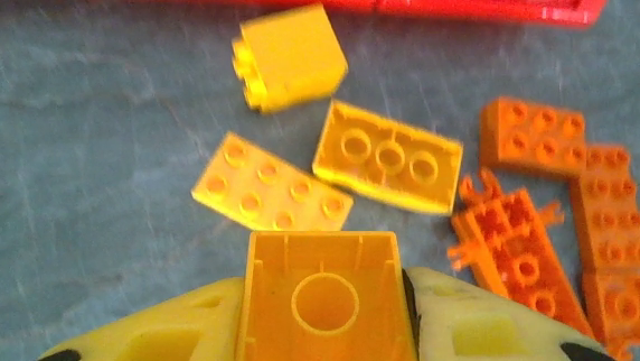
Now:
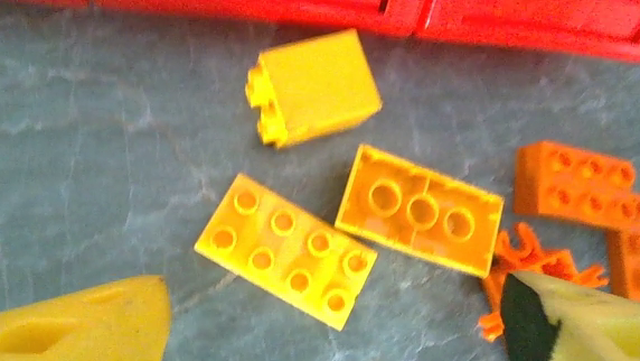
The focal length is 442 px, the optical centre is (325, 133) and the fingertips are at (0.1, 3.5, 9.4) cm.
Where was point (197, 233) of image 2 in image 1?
[193, 183]
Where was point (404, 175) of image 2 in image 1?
[373, 128]
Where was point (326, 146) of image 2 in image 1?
[305, 111]
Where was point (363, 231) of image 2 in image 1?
[337, 176]
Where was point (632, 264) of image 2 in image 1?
[590, 205]
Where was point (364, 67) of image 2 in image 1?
[331, 35]
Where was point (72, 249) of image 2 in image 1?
[87, 201]
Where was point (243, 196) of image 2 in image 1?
[232, 150]
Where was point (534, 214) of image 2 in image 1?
[496, 162]
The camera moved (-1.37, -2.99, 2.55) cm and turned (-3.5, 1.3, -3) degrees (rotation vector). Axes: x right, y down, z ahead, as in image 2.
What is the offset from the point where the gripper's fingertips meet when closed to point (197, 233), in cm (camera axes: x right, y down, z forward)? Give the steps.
Match in image 1: (193, 183)
Lens distortion: small
Without the rotation = (193, 183) rotated by (3.5, -1.3, 3) degrees = (181, 149)
Shift in y = 149 - 233 = -84 px
Pixels from centre = 149 - 133 = 16 px
Depth = (focal length * move down - pixels from centre * move ahead) / shift = (442 * (-2.99) - 16 * 2.55) / (-84) = (-1321.58 - 40.8) / (-84) = -1362.38 / (-84) = 16.2 cm
Right of the camera = (x - centre x) * depth / focal length = (197 - 325) * 16.2 / 442 = -4.7 cm
Down from the camera = (y - centre y) * depth / focal length = (233 - 133) * 16.2 / 442 = 3.7 cm
Offset = (right, down, depth) - fingertips = (-4.7, 3.7, 16.2) - (0.1, 3.5, 9.4) = (-4.8, 0.2, 6.8) cm
Between the fingers? no
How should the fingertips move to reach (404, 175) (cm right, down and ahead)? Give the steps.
Match in image 1: (373, 128)
Lens distortion: small
Without the rotation = (373, 128) rotated by (3.5, -1.3, 3) degrees = (364, 103)
Shift in y = 103 - 175 = -72 px
Pixels from centre = 103 - 133 = -30 px
Depth = (focal length * move down - pixels from centre * move ahead) / shift = (442 * (-2.99) - (-30) * 2.55) / (-72) = (-1321.58 - (-76.5)) / (-72) = -1245.08 / (-72) = 17.3 cm
Right of the camera = (x - centre x) * depth / focal length = (404 - 325) * 17.3 / 442 = 3.1 cm
Down from the camera = (y - centre y) * depth / focal length = (175 - 133) * 17.3 / 442 = 1.6 cm
Offset = (right, down, depth) - fingertips = (3.1, 1.6, 17.3) - (0.1, 3.5, 9.4) = (3.0, -1.9, 7.9) cm
Between the fingers? no
